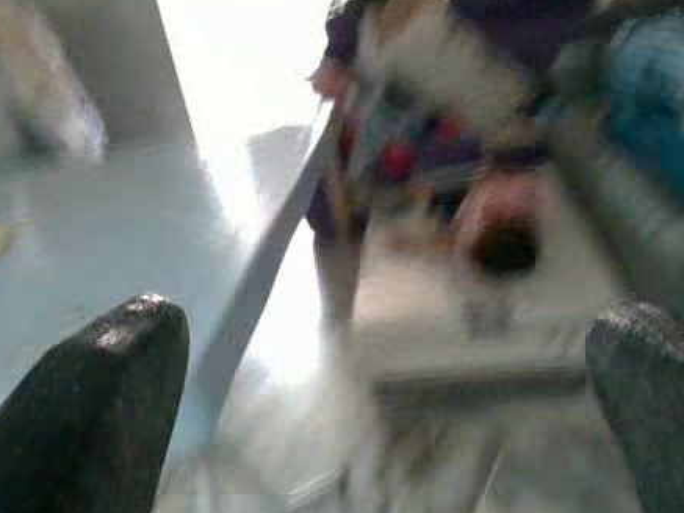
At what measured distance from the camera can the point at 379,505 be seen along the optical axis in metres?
1.134

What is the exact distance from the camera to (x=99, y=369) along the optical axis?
0.072m

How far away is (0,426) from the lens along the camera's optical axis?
0.063 m

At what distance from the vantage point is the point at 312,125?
845 mm

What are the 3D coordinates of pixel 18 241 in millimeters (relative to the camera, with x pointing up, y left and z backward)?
(14, 306, -597)

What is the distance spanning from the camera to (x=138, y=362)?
79mm

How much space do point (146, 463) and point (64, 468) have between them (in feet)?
0.063

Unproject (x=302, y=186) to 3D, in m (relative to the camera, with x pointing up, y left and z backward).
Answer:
(0.075, 0.042, -0.691)

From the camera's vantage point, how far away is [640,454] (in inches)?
3.41

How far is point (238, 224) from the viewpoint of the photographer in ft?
1.814

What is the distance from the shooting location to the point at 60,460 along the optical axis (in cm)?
6.0

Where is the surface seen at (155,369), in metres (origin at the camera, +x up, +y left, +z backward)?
(-0.015, 0.025, -0.085)

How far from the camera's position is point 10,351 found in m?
0.392

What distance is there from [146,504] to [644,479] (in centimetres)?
6.7

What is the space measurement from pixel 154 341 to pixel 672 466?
7.0cm
